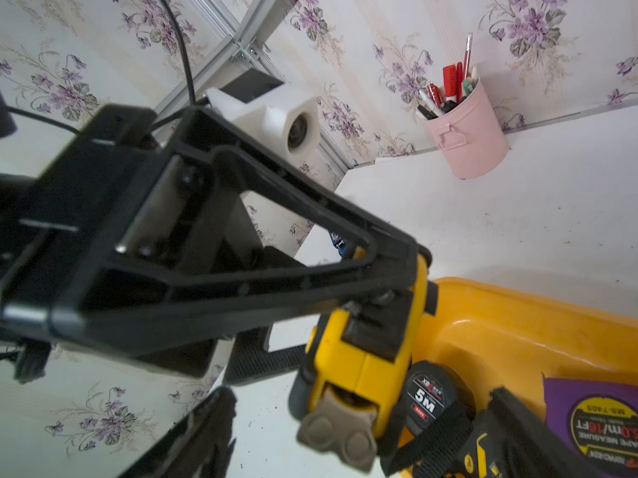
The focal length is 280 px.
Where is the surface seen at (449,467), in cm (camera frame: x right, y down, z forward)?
(10.3, 16.8, 21.1)

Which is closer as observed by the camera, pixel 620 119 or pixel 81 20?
pixel 620 119

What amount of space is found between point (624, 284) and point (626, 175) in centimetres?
12.5

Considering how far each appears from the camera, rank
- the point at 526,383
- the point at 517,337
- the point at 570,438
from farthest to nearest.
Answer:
the point at 517,337 > the point at 526,383 > the point at 570,438

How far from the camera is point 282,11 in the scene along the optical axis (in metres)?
0.580

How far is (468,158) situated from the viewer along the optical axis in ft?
1.324

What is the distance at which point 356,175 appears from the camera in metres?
0.737

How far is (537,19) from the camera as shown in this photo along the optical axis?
33.3cm

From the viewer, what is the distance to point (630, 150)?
0.903 ft

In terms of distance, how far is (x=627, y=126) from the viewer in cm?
29.1

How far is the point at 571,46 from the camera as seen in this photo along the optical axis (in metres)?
0.329

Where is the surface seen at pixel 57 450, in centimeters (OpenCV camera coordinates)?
(-46.6, 35.5, 57.2)

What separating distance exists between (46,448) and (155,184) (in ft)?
2.454

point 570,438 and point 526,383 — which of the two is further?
point 526,383

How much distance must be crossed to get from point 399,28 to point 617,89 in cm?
32.2

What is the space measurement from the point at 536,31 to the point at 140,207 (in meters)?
0.494

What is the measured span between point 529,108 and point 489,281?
0.294m

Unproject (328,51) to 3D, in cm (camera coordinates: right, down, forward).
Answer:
(2.2, -35.6, 58.1)

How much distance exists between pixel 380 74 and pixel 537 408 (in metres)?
0.548

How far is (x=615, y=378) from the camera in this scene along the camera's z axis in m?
0.190

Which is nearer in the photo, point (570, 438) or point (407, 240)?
point (407, 240)

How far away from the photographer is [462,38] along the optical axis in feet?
1.329

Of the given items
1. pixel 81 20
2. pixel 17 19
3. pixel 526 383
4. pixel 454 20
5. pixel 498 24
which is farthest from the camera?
pixel 81 20
